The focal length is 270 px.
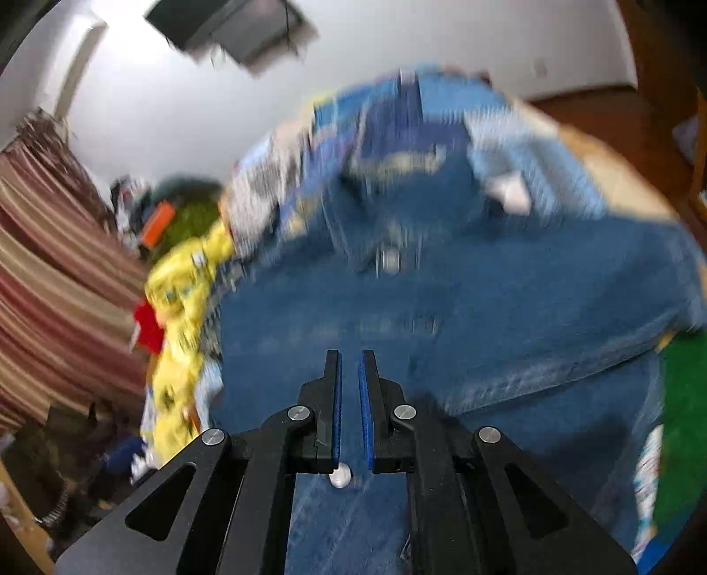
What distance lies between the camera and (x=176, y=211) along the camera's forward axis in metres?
1.43

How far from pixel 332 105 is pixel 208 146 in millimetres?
1218

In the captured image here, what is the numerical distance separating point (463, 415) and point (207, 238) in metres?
0.72

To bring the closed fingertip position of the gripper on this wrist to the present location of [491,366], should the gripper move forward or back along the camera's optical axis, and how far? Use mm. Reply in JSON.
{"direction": "forward", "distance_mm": 30}

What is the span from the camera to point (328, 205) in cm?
28.5

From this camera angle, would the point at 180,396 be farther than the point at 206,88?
No

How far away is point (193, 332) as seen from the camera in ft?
1.72

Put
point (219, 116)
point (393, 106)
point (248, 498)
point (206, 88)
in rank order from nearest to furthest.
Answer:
point (248, 498)
point (393, 106)
point (206, 88)
point (219, 116)

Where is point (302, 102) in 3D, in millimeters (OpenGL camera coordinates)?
(-232, 1043, -1214)

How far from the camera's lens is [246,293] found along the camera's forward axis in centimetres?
36.0

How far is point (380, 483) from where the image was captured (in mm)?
145

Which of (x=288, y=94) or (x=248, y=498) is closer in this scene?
(x=248, y=498)

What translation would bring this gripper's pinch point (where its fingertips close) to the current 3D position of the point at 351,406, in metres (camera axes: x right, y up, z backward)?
(0.004, -0.053, -0.076)

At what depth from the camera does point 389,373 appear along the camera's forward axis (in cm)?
20.5

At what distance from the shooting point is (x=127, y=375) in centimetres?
126.8

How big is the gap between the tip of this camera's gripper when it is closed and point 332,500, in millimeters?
104

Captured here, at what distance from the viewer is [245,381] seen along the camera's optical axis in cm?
29.2

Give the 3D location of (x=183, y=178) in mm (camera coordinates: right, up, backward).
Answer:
(-1031, 738, -1411)

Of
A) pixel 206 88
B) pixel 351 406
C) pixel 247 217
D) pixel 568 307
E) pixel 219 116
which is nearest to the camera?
pixel 568 307

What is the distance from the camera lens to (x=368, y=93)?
0.52 metres

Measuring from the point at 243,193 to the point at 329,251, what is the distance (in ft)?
1.53

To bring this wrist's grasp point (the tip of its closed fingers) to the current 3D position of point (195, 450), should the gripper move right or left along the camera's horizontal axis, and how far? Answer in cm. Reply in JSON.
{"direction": "left", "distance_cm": 4.3}

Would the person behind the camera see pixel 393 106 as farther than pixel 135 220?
No

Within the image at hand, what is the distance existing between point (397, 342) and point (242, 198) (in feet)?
1.92

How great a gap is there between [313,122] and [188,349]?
645 millimetres

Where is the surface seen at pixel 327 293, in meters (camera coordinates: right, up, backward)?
(-0.018, 0.001, -0.287)

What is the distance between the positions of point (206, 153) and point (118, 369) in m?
1.49
